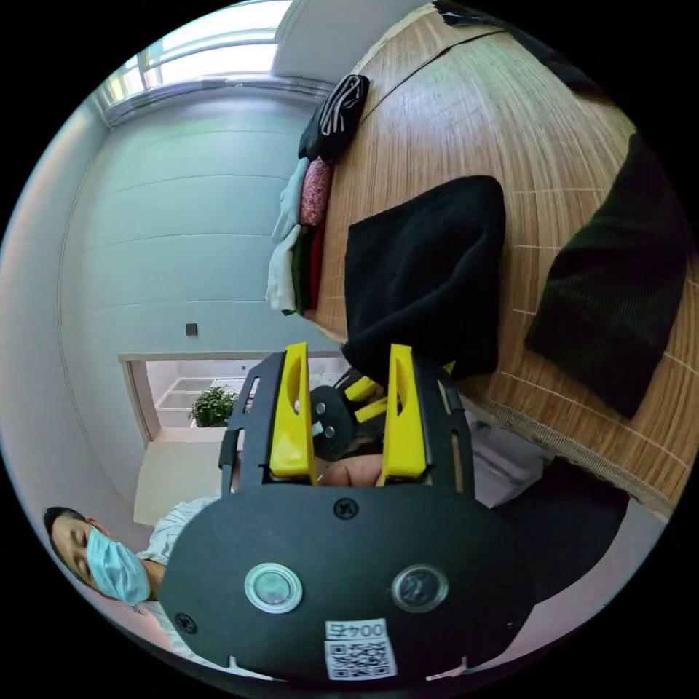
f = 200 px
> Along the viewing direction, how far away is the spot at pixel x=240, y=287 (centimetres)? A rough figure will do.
About 187 cm from the camera.
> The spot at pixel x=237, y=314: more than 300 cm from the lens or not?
No.
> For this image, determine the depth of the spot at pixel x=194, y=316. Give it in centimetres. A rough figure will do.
Roughly 175 cm.
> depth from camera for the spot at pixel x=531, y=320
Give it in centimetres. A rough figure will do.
Maybe 17 cm.
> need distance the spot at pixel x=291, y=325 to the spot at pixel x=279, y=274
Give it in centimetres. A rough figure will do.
Roughly 121 cm.
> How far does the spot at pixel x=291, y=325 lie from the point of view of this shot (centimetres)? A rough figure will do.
219 cm, roughly.
